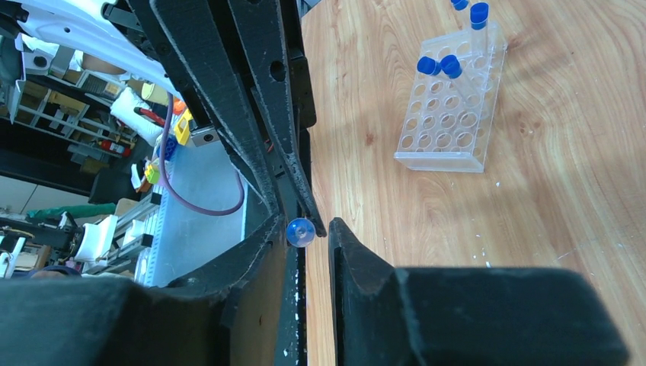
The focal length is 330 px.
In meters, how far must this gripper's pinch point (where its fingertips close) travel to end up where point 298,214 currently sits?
0.010

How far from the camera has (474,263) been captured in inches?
10.71

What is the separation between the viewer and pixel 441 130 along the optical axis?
29.8 cm

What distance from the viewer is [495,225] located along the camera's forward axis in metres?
0.270

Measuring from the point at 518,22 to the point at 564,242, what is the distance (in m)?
0.214

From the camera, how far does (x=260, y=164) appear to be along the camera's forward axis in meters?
0.150

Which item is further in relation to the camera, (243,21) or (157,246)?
(157,246)

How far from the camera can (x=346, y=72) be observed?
0.478 m

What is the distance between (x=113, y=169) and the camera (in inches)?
162.98

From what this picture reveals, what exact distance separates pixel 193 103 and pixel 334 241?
0.416ft

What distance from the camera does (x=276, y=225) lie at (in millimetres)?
127

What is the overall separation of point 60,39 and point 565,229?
54.3 cm

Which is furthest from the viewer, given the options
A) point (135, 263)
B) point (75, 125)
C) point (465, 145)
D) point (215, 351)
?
point (75, 125)

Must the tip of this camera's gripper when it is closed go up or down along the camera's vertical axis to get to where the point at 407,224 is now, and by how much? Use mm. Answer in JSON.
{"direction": "down", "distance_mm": 25}

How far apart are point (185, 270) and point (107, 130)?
496.8 cm

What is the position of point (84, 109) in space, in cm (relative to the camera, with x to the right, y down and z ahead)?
(-321.2, -98.2, 442.8)

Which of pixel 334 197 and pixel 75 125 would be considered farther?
pixel 75 125

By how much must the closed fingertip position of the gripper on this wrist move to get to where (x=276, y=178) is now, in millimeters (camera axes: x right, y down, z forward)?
(-15, -19, 7)

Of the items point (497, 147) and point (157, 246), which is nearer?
point (497, 147)

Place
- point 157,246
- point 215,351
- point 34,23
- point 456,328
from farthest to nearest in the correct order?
point 157,246, point 34,23, point 215,351, point 456,328

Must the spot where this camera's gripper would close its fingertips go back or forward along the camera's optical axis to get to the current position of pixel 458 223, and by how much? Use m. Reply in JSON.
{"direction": "forward", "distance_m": 0.143}

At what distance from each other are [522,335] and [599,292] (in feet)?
0.831

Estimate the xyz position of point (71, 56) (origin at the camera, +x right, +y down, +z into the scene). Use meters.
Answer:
(-0.575, -0.288, 0.750)

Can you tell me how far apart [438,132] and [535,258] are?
12.8 centimetres

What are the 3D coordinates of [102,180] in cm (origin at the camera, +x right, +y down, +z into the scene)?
(-260.9, -1.2, 389.2)

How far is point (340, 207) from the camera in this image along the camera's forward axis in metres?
0.400

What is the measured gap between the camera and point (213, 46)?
138 millimetres
